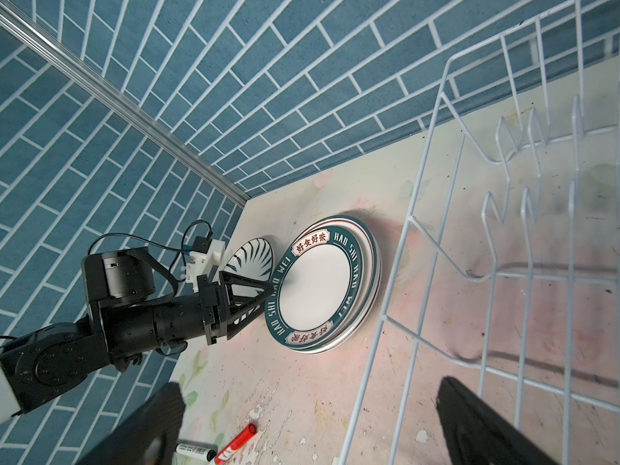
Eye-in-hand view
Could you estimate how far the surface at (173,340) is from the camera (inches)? 12.8 inches, roughly.
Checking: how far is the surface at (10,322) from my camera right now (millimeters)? Its depth is about 470 millimeters.
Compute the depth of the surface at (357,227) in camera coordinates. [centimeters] The depth is 38.6 centimeters.
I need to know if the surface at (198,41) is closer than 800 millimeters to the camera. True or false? true
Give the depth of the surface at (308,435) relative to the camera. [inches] Close to 12.3 inches.
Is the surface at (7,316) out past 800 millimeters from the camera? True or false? false
